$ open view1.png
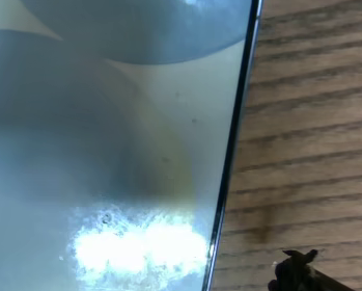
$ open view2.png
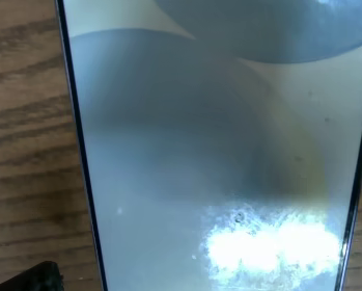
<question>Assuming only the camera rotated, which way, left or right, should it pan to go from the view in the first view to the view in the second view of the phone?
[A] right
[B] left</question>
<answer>B</answer>
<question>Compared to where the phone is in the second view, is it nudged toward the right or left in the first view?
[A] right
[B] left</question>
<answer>B</answer>
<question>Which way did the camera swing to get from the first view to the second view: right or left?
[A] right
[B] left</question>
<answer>B</answer>
